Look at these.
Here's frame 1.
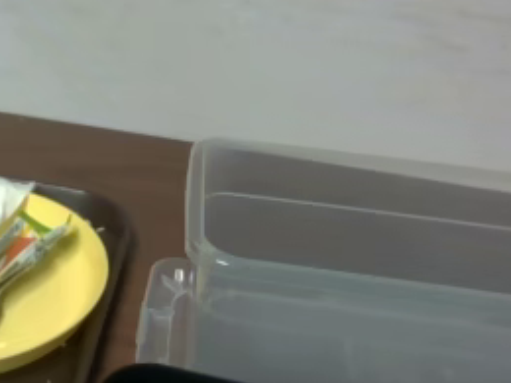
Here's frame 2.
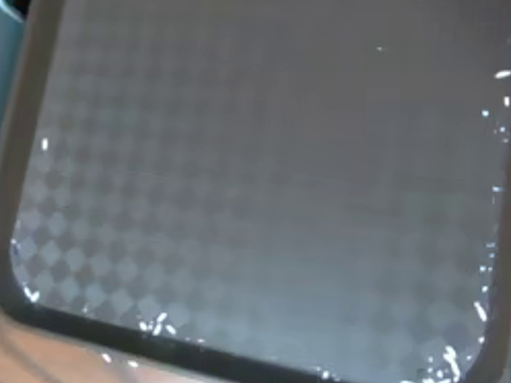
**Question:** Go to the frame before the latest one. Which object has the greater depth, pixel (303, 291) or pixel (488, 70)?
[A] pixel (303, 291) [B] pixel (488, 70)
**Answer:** [B]

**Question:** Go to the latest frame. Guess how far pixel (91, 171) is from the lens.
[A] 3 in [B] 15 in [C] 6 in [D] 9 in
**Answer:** [B]

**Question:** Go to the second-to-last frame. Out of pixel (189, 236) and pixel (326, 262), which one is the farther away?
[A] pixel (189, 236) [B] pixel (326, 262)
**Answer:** [B]

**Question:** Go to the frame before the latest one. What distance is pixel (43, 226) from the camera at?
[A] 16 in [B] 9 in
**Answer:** [A]

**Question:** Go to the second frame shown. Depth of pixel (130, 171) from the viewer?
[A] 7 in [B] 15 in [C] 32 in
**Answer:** [B]

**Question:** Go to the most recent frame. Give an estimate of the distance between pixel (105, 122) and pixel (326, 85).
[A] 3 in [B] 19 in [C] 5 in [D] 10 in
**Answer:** [C]

